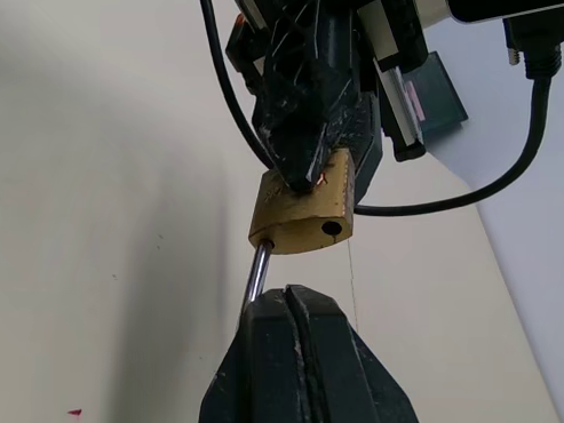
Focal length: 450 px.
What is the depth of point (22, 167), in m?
0.246
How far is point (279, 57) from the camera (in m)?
0.120
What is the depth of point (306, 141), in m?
0.110
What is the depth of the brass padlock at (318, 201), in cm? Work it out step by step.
True size ≈ 2.6 cm
Edge pixels: (256, 201), (354, 201)
Size in the image = 354 - 256 = 98 px
Distance from the camera = focal length × true size / size in the image = 450 × 2.6 / 98 = 11.9 cm
